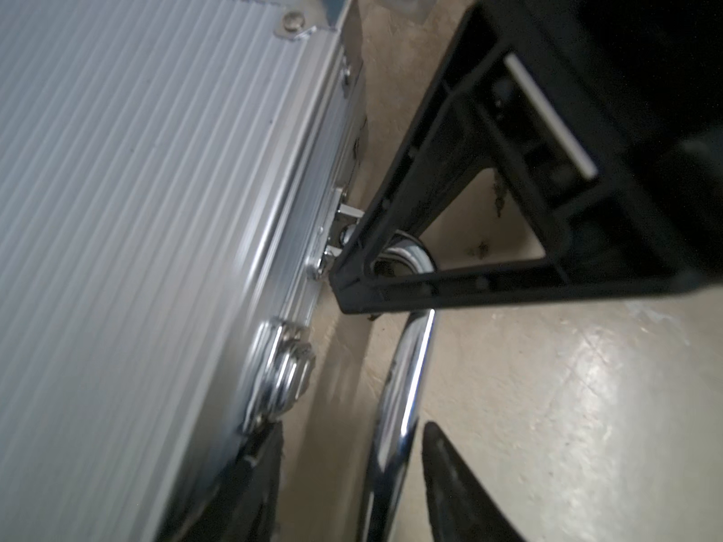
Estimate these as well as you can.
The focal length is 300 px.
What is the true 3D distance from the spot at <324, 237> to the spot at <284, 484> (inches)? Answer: 2.5 in
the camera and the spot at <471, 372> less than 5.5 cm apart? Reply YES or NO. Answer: NO
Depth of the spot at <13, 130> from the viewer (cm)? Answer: 8.0 cm
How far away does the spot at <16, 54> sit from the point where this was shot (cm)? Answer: 8.5 cm
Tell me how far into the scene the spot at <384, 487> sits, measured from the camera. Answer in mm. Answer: 83 mm
